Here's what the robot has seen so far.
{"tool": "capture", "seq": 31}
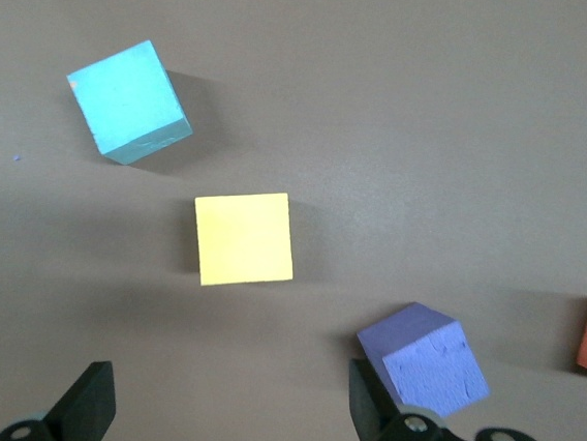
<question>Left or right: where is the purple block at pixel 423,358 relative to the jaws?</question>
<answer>right</answer>
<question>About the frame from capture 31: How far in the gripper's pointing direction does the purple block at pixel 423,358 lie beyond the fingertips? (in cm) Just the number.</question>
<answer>11.0</answer>
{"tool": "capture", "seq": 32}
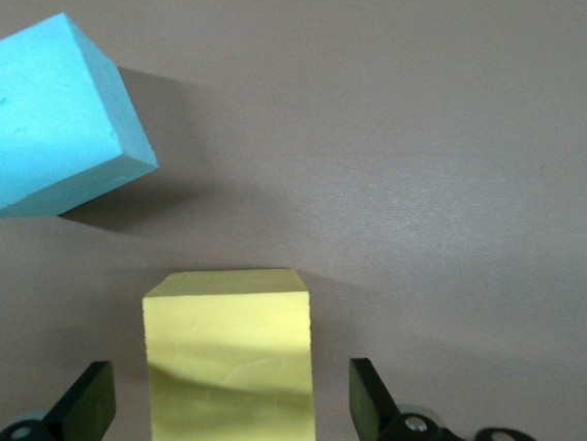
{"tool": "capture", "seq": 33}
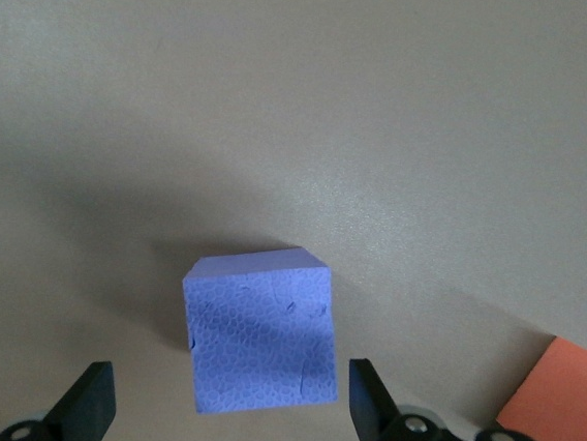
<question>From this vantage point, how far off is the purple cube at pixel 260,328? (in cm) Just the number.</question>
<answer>16.7</answer>
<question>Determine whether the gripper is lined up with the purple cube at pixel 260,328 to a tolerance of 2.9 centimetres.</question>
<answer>yes</answer>
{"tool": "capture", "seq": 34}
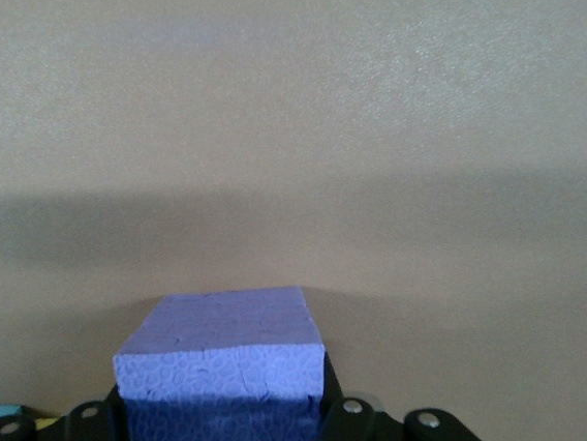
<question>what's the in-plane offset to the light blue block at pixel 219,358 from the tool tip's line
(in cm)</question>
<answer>left 0.1 and up 2.5</answer>
